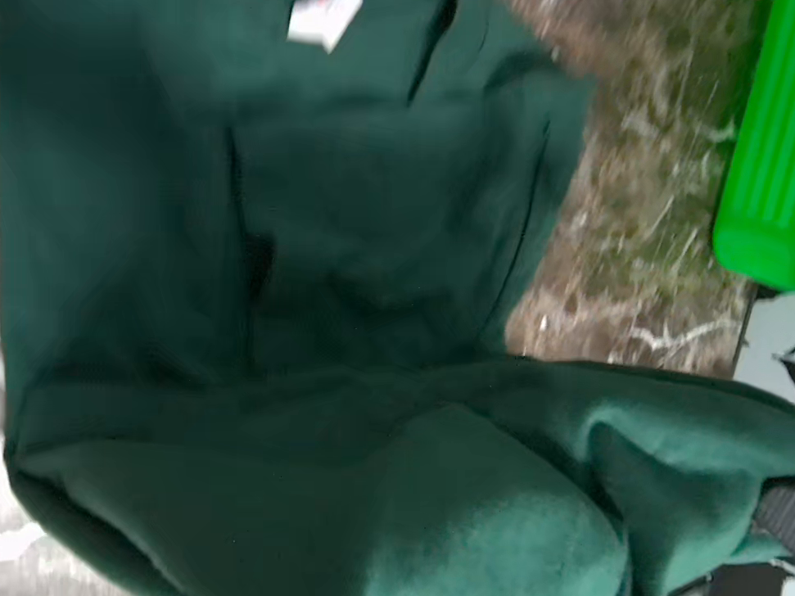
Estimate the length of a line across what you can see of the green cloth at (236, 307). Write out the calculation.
True size ≈ 33.6 cm
Endpoints: (8, 464), (570, 79)
Apparent size = √((570 − 8)² + (464 − 79)²) = 681 px
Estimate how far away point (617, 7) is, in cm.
34.2
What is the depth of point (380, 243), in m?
0.281
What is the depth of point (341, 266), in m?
0.270
